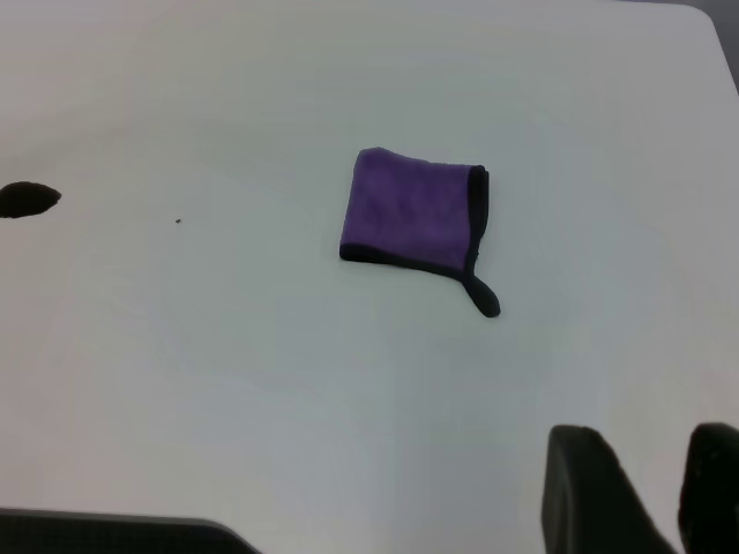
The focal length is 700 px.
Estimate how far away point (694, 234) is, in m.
0.591
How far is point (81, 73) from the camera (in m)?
0.693
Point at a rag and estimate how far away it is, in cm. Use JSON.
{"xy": [415, 212], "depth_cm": 58.4}
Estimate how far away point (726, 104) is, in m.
0.683
